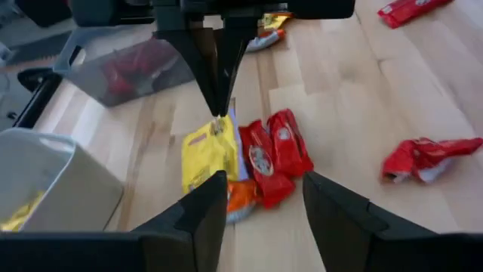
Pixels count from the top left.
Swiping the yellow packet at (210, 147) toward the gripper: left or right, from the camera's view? Right
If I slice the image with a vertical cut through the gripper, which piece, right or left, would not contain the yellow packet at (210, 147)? Right
